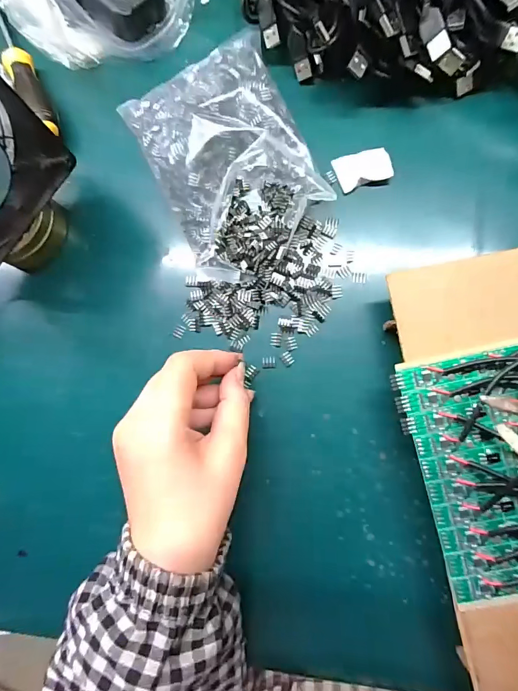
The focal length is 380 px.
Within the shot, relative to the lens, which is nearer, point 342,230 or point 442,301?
point 442,301

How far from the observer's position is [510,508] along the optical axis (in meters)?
0.214

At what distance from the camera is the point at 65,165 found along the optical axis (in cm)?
27.5

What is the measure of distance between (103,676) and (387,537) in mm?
181

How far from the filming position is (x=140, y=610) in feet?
0.631

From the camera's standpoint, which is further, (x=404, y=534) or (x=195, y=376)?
(x=404, y=534)

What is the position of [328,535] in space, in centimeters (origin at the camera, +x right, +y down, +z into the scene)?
(4.8, 13.0, 25.9)

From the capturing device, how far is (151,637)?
19.1 centimetres

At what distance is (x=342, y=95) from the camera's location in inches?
11.93

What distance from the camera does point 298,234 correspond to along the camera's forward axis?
286mm

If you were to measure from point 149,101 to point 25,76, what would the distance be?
0.110 m

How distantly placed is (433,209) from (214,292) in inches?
6.86

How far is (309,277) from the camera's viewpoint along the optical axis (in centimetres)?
28.2

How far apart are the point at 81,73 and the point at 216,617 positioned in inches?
17.33

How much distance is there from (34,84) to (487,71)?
353 millimetres

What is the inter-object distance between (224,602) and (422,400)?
0.168 metres

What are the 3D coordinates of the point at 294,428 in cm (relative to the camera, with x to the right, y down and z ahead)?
(2.6, 5.9, 26.9)

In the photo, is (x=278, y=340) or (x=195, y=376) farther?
(x=278, y=340)

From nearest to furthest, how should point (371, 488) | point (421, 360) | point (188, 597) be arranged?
point (188, 597) → point (421, 360) → point (371, 488)

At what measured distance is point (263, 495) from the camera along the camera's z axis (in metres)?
0.267

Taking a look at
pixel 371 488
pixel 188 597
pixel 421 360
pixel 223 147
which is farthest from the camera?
pixel 223 147

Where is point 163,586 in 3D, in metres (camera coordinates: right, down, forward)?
(-0.048, 0.120, 0.189)

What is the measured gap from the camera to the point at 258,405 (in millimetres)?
275
